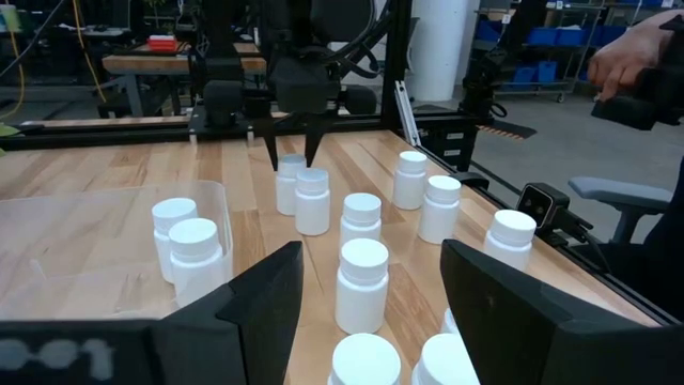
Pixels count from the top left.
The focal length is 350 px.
Looking at the image, is the bottle @ column 440, row 204 situated on the gripper's left or right? Tell me briefly.
Easy: right.

Along the gripper's pointing direction, would the bottle @ column 440, row 204 lie beyond a 10 cm advance? Yes or no?
yes

